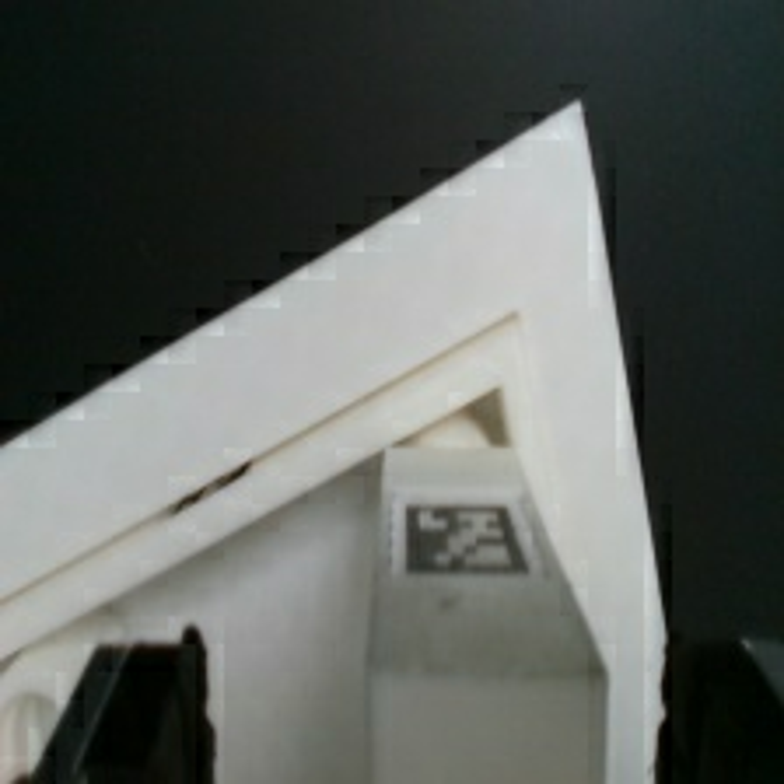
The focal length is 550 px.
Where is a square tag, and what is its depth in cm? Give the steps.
Location: (463, 537)
Endpoints: (407, 539), (519, 539)
Size in pixels = 519 - 407 = 112 px
True size: about 2.0 cm
Depth = focal length * true size / size in pixels = 550 * 2.0 / 112 = 9.8 cm
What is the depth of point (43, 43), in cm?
14.4
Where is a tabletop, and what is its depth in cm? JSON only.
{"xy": [246, 148], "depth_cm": 14.4}
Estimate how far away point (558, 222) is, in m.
0.115
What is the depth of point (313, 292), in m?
0.119
